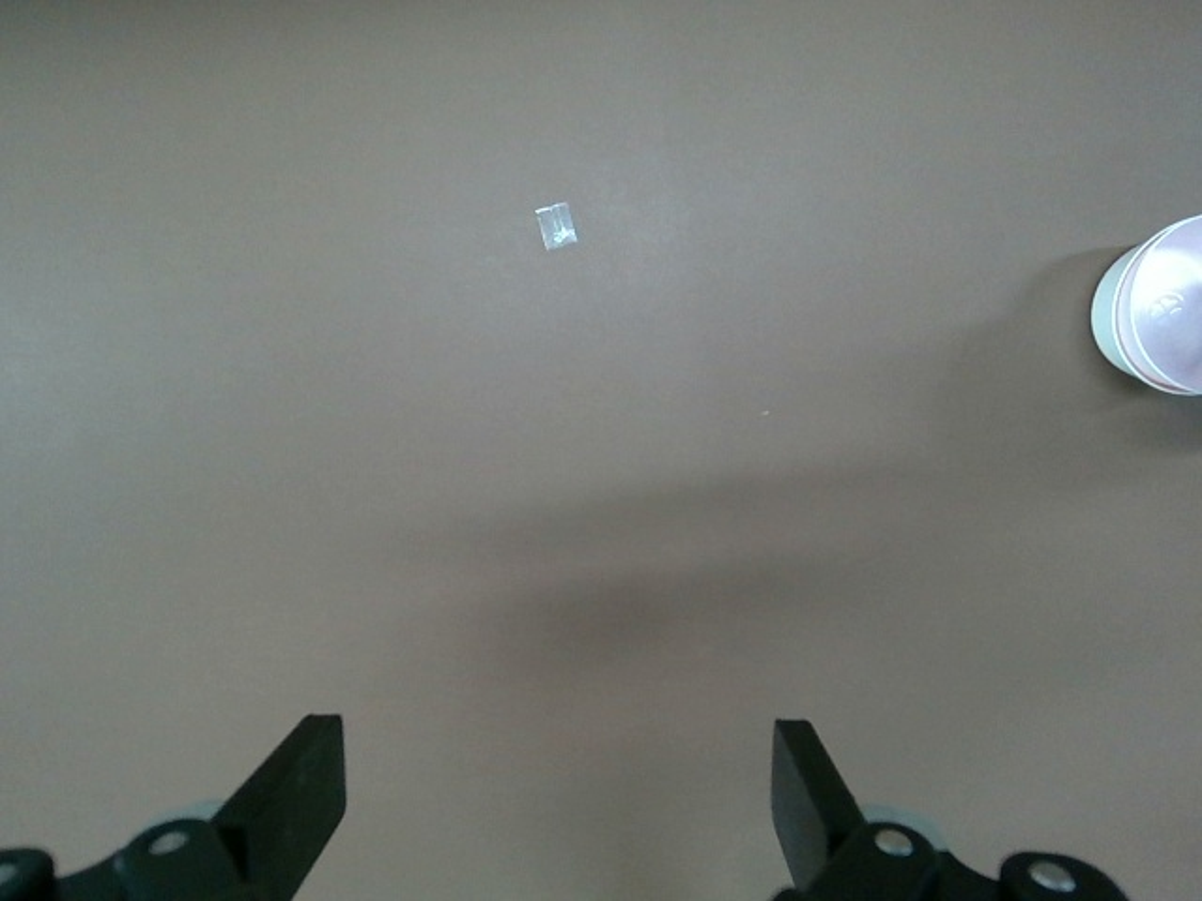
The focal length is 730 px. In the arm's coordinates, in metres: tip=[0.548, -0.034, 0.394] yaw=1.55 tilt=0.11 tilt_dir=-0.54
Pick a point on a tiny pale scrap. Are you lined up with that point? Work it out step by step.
Tiny pale scrap: at (556, 226)
Going straight down, the gripper lands at: (621, 444)
Error right in the picture ≈ -0.045 m
Error up in the picture ≈ 0.162 m
Picture right, in the arm's axes = (cos(yaw), sin(yaw)) = (cos(1.55), sin(1.55)) = (0.021, 1.000)
Picture up, in the arm's axes = (-sin(yaw), cos(yaw)) = (-1.000, 0.021)
Move = error right × picture right + error up × picture up = -0.045 × (0.021, 1.000) + 0.162 × (-1.000, 0.021) = (-0.163, -0.042) m
Goal = tip + move = (0.548, -0.034) + (-0.163, -0.042) = (0.385, -0.076) m
Distance to move = √((-0.163)² + (-0.042)²) = 0.168 m
Lined up (within 0.02 m)? 0.168 ≥ 0.02, so no
